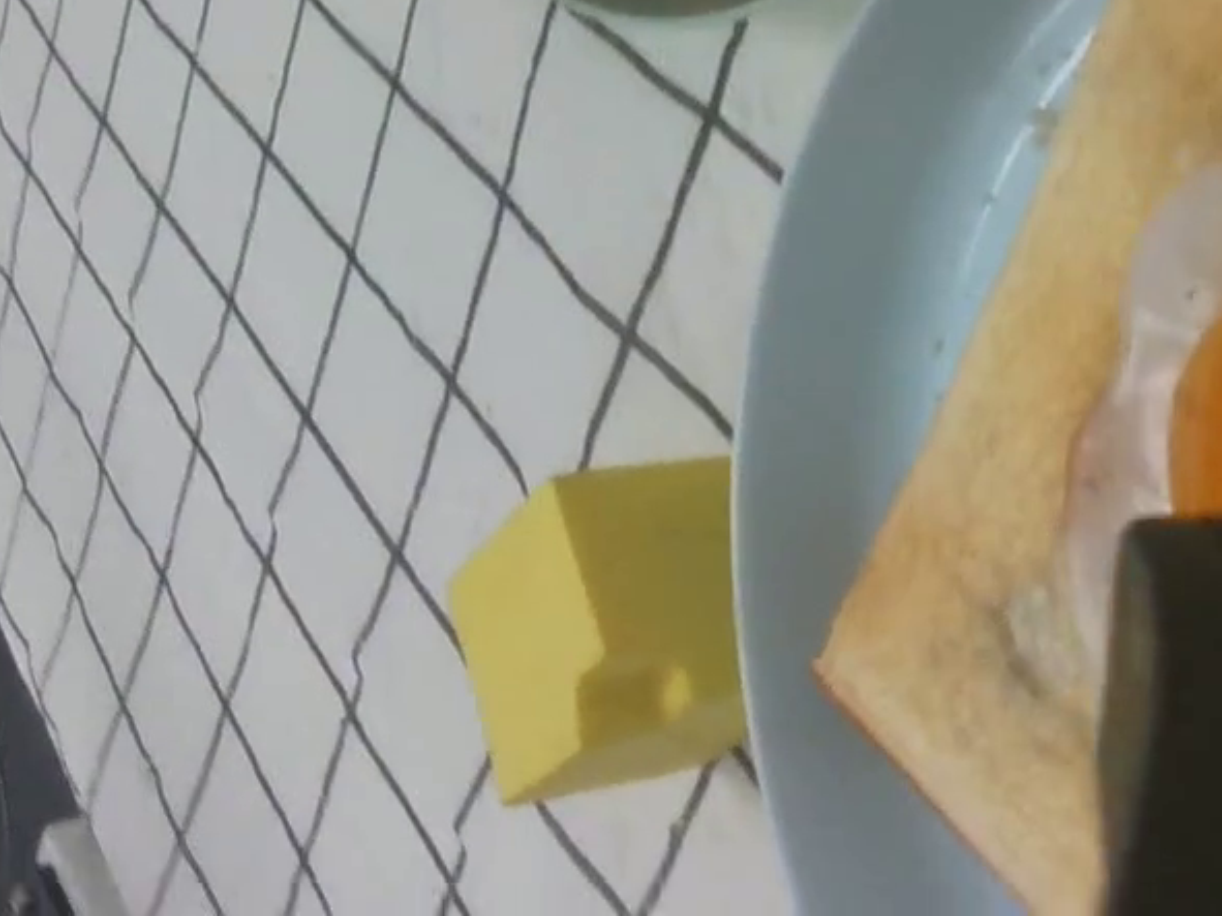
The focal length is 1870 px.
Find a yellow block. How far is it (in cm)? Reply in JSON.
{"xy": [594, 608], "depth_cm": 24.3}
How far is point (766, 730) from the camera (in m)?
0.235
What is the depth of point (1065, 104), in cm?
21.7
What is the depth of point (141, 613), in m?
0.463
